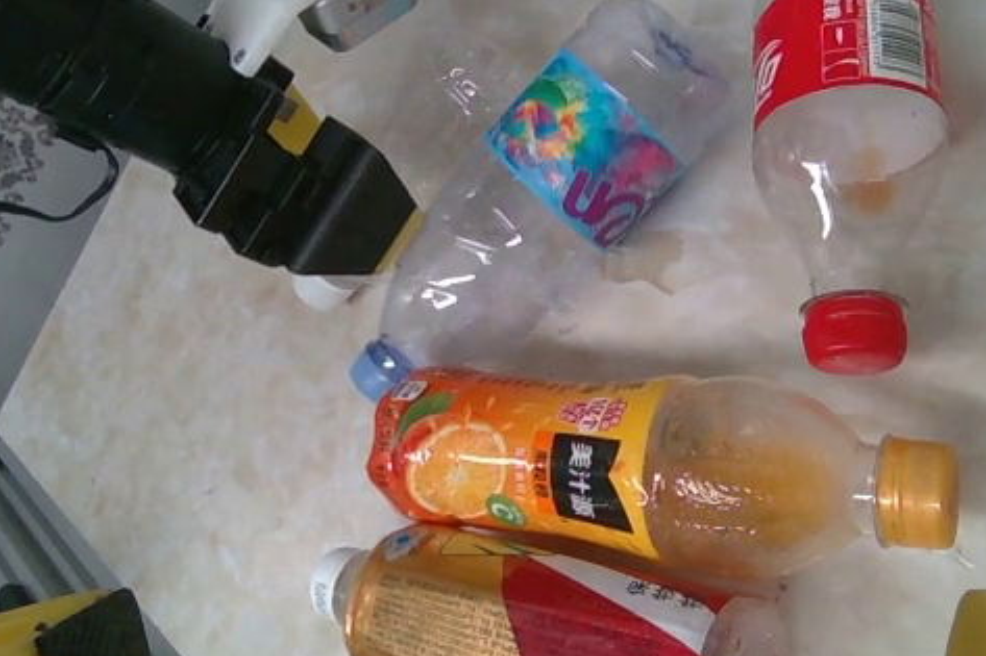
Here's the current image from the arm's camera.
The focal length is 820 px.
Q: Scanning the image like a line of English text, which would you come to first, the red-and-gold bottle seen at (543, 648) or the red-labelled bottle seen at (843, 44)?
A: the red-and-gold bottle
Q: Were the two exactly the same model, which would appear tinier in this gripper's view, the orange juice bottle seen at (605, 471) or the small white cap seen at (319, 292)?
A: the small white cap
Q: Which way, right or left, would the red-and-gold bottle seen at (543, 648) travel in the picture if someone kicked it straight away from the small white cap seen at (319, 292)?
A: right
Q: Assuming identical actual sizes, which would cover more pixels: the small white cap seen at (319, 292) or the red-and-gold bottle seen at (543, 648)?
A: the red-and-gold bottle
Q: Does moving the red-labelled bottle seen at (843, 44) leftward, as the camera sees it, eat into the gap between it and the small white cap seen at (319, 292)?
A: yes
